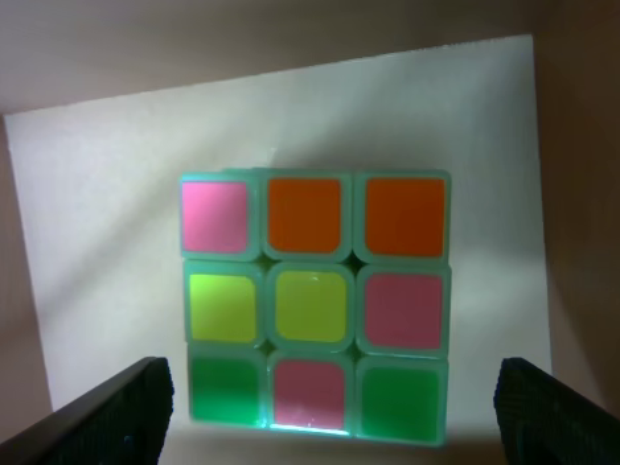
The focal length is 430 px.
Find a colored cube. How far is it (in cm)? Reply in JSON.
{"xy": [402, 292], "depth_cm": 8.5}
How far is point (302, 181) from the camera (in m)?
0.087
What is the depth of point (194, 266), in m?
0.092
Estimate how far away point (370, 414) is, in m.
0.088
